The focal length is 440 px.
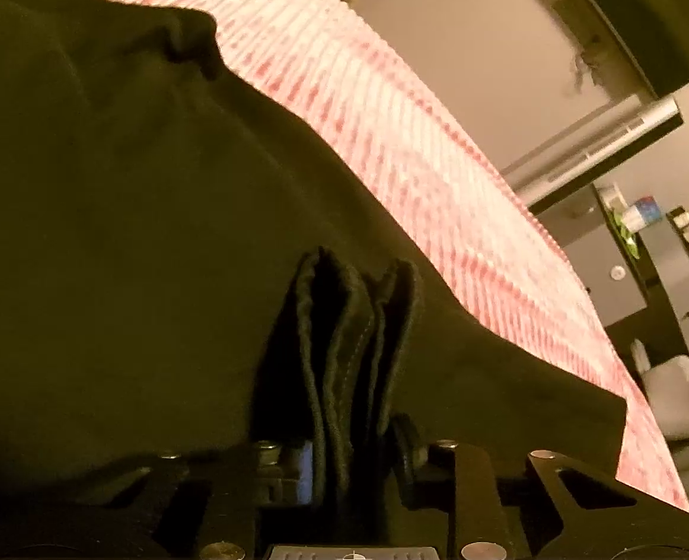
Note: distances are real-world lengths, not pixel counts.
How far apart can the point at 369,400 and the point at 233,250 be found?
0.069 meters

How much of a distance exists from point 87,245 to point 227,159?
0.075 m

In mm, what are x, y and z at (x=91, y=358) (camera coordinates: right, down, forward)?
(-69, 20, 106)

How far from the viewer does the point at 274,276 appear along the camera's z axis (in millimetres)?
157

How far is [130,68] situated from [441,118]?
13.23 inches

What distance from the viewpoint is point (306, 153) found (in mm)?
212

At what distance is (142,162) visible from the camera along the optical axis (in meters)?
0.145

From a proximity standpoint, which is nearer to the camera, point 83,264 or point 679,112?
point 83,264

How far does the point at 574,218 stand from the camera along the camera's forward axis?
1.473 metres

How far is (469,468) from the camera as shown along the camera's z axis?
3.37 inches

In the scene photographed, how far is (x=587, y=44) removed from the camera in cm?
140.8

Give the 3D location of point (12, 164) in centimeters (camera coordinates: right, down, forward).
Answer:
(-10.0, -3.8, 10.4)

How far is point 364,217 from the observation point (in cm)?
21.8

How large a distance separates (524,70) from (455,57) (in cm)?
28.7

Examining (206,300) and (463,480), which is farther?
(206,300)

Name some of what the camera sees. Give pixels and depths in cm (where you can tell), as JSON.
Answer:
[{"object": "pants", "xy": [351, 342]}, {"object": "pink ribbed bedspread", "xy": [363, 105], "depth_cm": 32.9}]

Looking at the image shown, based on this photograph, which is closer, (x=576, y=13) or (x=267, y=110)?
(x=267, y=110)

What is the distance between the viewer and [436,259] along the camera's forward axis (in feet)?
0.948
